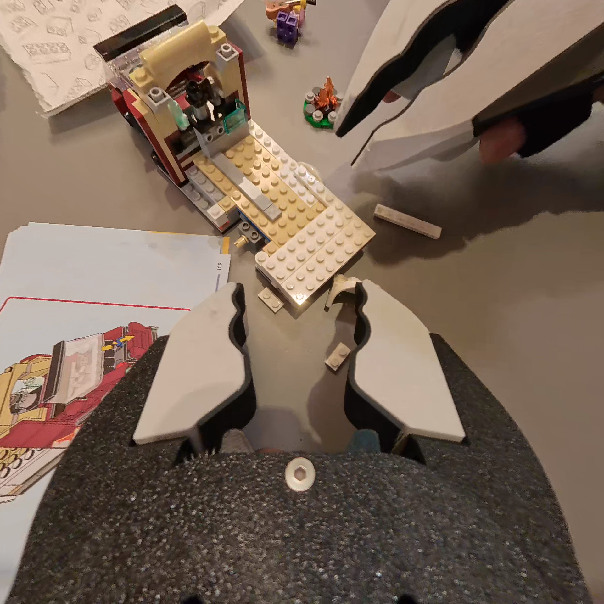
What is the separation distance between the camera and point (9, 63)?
0.185 m

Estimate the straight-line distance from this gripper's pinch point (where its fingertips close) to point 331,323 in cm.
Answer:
3.6

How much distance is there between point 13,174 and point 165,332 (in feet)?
0.501

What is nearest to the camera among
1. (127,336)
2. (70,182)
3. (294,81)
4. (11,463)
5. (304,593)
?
(304,593)

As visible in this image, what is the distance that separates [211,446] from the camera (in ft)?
0.221

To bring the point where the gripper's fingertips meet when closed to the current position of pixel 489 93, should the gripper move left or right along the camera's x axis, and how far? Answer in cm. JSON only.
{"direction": "right", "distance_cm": 7.3}

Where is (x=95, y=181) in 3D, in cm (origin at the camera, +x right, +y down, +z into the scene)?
(-13.9, -8.1, 17.1)

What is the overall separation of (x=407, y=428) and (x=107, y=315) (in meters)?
0.164

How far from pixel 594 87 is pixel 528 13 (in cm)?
3.5

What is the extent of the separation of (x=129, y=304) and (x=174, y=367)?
99 mm

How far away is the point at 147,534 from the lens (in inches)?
1.66

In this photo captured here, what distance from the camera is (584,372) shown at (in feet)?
0.550

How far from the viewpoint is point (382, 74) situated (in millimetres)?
118

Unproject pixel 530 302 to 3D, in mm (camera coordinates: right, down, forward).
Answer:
(158, 0, 176)

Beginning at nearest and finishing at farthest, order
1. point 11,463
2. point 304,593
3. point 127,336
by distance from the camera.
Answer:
1. point 304,593
2. point 11,463
3. point 127,336

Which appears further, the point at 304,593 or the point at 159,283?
the point at 159,283

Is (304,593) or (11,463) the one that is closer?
(304,593)

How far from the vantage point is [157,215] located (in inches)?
6.67

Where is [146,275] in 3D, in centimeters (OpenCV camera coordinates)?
(-9.7, -1.7, 15.7)

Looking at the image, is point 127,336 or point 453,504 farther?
point 127,336

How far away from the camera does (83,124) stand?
0.179 metres

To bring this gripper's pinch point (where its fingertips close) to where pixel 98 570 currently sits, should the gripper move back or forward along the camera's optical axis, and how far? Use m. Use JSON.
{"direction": "back", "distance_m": 0.105}

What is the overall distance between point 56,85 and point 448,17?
248 millimetres

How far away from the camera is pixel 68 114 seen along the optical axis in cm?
18.0

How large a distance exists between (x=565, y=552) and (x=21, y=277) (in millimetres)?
245

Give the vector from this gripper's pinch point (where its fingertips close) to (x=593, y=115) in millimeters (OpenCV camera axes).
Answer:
(250, -150, 73)

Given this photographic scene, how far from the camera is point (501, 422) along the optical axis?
0.206 feet
